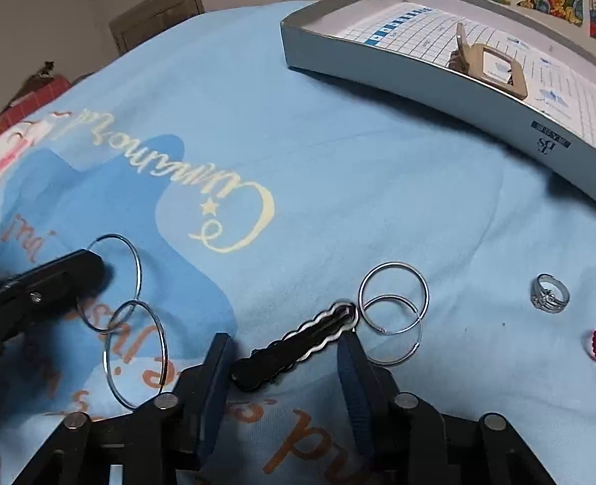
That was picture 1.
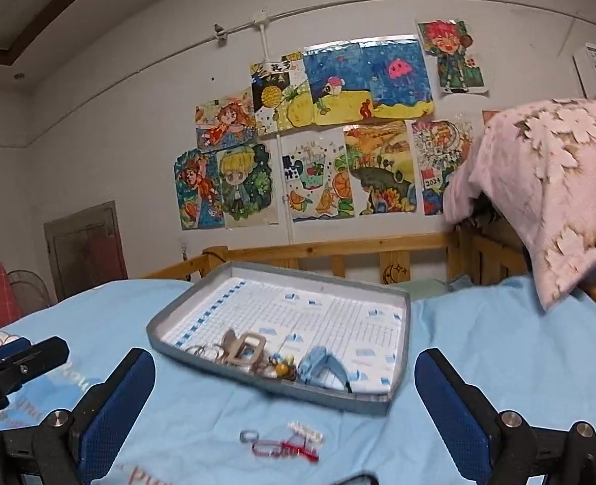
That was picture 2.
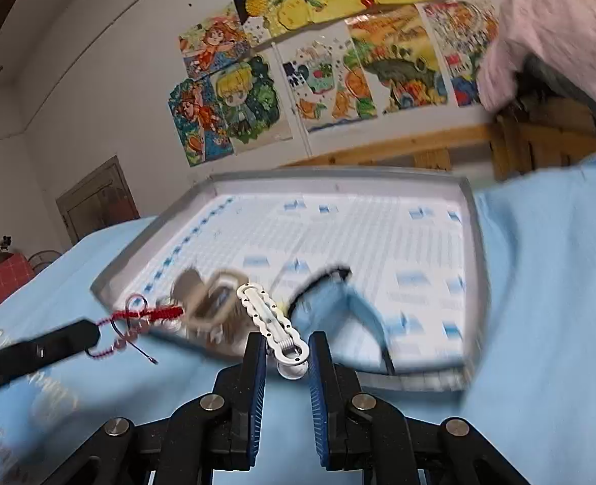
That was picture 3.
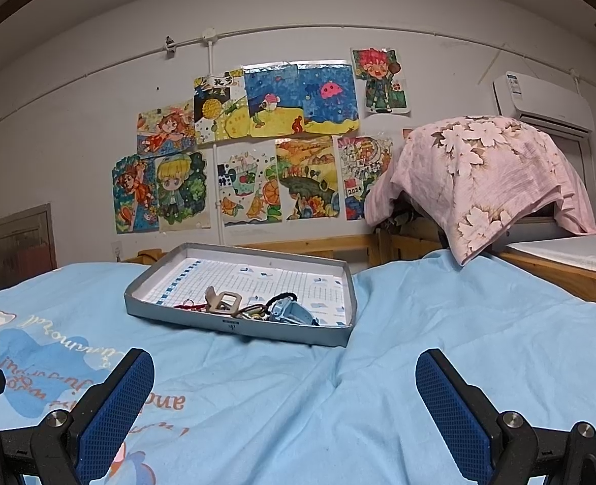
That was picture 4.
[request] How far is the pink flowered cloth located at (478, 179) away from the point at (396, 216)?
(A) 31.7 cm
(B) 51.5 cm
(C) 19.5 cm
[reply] B
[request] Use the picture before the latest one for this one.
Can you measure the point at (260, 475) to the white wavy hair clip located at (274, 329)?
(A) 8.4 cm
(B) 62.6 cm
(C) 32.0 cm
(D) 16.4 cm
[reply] A
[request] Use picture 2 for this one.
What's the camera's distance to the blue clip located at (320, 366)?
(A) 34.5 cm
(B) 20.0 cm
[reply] A
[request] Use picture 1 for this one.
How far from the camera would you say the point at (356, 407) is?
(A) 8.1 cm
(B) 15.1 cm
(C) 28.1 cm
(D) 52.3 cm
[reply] A
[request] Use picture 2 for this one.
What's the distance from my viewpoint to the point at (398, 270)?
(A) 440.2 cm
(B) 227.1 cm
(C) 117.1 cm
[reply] C
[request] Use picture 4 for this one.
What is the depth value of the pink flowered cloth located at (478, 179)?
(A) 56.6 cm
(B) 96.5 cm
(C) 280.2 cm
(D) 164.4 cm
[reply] A
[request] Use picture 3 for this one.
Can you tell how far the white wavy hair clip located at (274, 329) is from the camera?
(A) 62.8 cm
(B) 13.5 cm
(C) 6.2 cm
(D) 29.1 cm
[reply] B
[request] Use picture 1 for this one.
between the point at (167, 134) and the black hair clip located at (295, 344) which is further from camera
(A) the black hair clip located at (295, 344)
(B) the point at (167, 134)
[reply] B
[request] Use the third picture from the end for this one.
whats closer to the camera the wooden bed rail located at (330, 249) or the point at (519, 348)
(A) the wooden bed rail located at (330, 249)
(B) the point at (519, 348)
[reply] B
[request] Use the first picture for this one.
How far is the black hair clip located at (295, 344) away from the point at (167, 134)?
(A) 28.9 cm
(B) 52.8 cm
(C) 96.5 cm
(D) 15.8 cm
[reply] D
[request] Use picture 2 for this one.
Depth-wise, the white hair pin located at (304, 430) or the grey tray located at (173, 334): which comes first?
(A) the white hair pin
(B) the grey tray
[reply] A
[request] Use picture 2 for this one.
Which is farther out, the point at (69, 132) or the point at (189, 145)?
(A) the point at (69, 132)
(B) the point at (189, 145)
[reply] A
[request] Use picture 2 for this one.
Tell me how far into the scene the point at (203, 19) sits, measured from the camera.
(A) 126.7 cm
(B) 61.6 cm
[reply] A
